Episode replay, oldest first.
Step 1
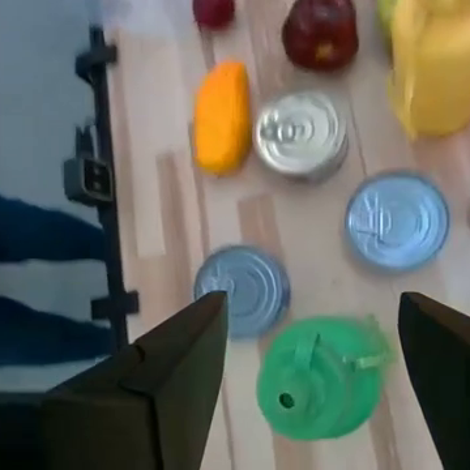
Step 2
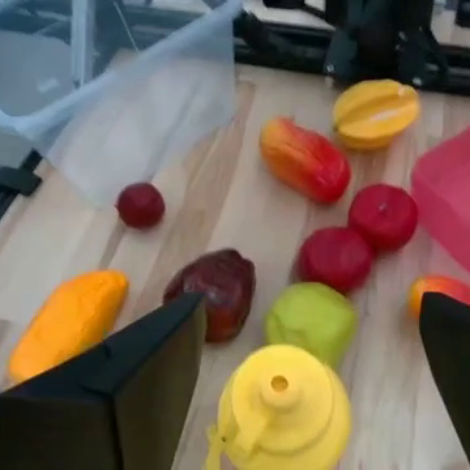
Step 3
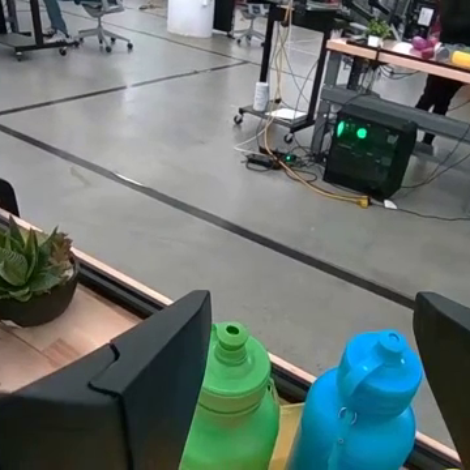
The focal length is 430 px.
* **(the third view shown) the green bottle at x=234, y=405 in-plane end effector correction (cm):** left 3.1 / down 10.8
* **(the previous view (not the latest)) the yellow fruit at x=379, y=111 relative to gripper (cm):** right 10.5 / up 2.1 / forward 39.0
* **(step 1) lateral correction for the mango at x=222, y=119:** left
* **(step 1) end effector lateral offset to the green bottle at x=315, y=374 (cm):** right 0.9
